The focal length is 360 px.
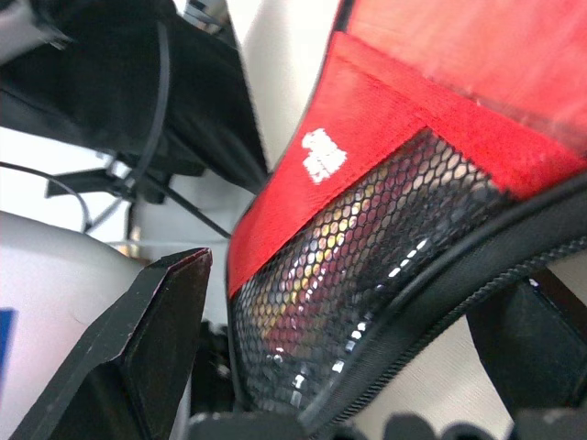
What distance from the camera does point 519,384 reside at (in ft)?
0.239

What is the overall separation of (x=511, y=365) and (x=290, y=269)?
0.228 ft

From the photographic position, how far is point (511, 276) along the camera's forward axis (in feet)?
0.234

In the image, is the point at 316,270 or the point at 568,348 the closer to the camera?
the point at 568,348

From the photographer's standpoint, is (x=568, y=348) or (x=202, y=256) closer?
(x=568, y=348)

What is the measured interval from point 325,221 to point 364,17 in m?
0.083

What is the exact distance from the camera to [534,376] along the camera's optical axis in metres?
0.069

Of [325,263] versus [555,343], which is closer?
[555,343]

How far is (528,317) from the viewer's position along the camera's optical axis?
0.230 feet

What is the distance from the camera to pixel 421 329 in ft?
0.244

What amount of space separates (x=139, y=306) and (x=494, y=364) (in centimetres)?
7.5

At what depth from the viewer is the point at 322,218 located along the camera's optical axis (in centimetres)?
12.0

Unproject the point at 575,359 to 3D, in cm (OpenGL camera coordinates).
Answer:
(4.9, -2.4, -6.1)

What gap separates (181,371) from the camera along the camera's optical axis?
7.8 cm

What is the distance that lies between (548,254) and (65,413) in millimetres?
88

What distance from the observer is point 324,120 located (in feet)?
0.454

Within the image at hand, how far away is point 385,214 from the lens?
0.315 feet

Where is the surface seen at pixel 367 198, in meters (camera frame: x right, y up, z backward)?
(0.023, 0.006, -0.105)

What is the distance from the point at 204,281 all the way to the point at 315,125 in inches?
3.01

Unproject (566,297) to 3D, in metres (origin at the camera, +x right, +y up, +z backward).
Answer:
(0.053, -0.015, -0.068)

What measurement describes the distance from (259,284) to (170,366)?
0.209 ft
